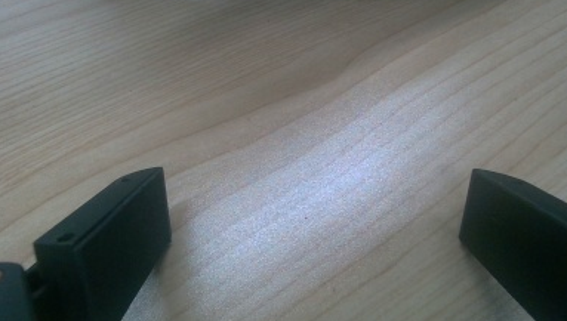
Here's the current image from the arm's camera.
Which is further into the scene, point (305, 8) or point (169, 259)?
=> Point (305, 8)
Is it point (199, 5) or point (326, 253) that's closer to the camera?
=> Point (326, 253)
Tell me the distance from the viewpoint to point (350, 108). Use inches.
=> About 6.1 inches
